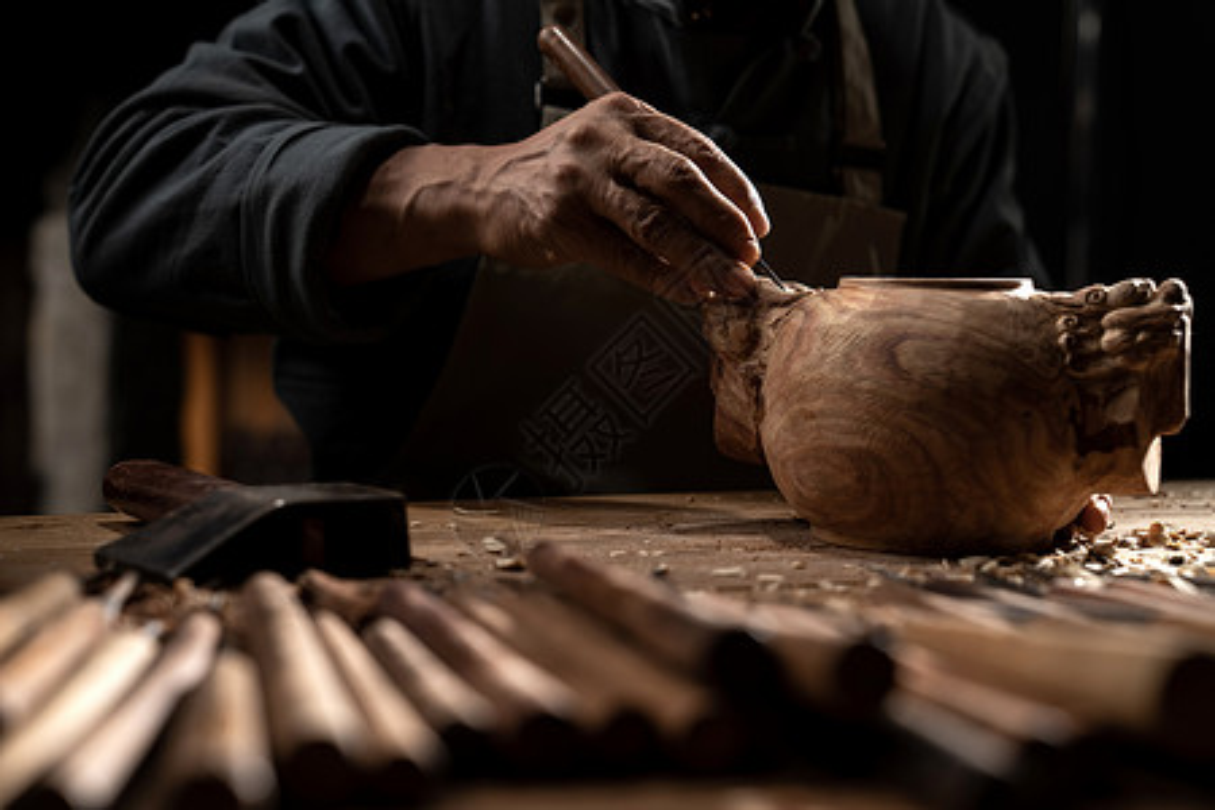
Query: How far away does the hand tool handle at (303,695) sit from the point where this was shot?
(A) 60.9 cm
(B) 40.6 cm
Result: A
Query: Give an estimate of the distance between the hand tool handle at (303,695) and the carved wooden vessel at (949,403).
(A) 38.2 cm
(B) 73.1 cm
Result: A
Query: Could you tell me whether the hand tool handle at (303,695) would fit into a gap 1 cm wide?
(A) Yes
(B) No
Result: B
